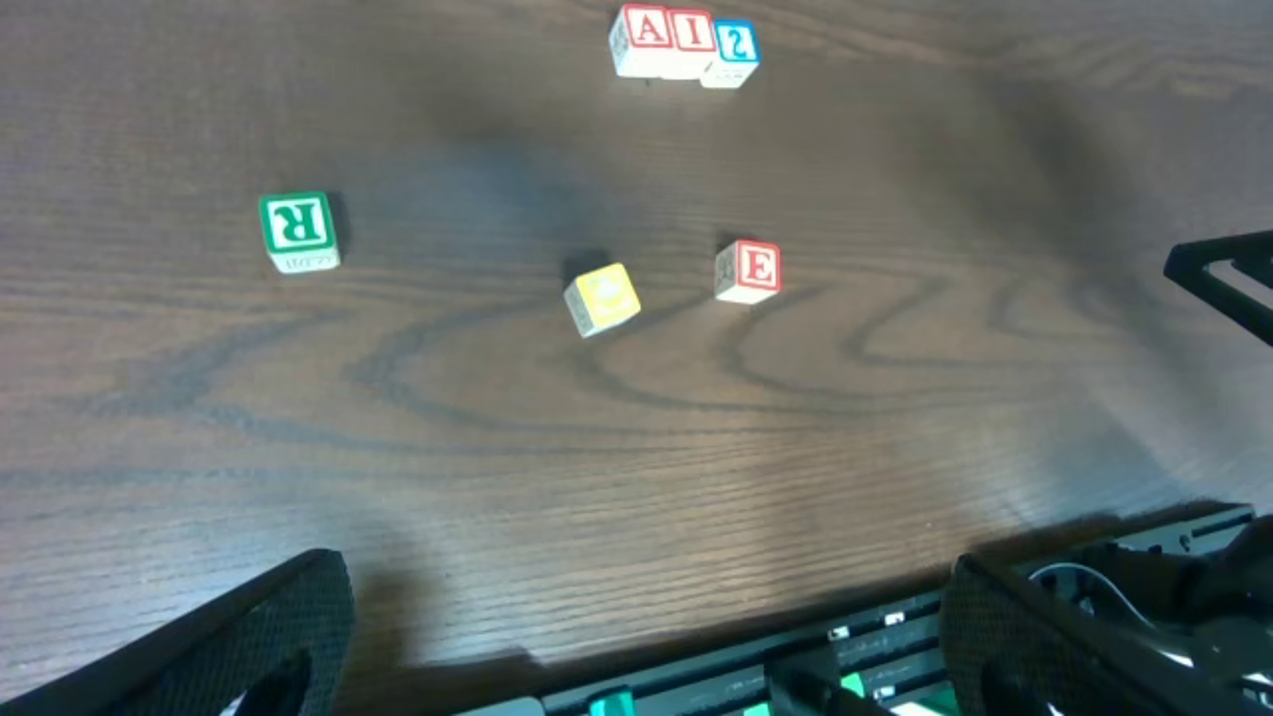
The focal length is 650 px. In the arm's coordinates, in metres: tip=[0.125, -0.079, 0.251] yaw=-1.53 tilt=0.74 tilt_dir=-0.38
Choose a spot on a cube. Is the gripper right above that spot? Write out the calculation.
Cube: at (603, 301)
Spot straight below the gripper: (460, 517)
Error right in the image ~ 0.066 m
Error up in the image ~ 0.117 m
Image right, in the arm's axes = (cos(yaw), sin(yaw)) = (cos(-1.53), sin(-1.53)) = (0.041, -0.999)
Image up, in the arm's axes = (-sin(yaw), cos(yaw)) = (0.999, 0.041)
Move = error right * image right + error up * image up = 0.066 * (0.041, -0.999) + 0.117 * (0.999, 0.041) = (0.120, -0.061) m
Target = tip + move = (0.125, -0.079) + (0.120, -0.061) = (0.245, -0.140) m
Distance to move = sqrt(0.120**2 + (-0.061)**2) = 0.135 m
Lined up (within 0.02 m)? 0.135 >= 0.02, so no
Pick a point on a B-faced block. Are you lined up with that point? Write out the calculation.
B-faced block: at (643, 48)
Spot straight below the gripper: (460, 517)
Error right in the image ~ 0.086 m
Error up in the image ~ 0.280 m
Image right, in the arm's axes = (cos(yaw), sin(yaw)) = (cos(-1.53), sin(-1.53)) = (0.041, -0.999)
Image up, in the arm's axes = (-sin(yaw), cos(yaw)) = (0.999, 0.041)
Move = error right * image right + error up * image up = 0.086 * (0.041, -0.999) + 0.280 * (0.999, 0.041) = (0.283, -0.074) m
Target = tip + move = (0.125, -0.079) + (0.283, -0.074) = (0.408, -0.153) m
Distance to move = sqrt(0.283**2 + (-0.074)**2) = 0.293 m
Lined up (within 0.02 m)? 0.293 >= 0.02, so no
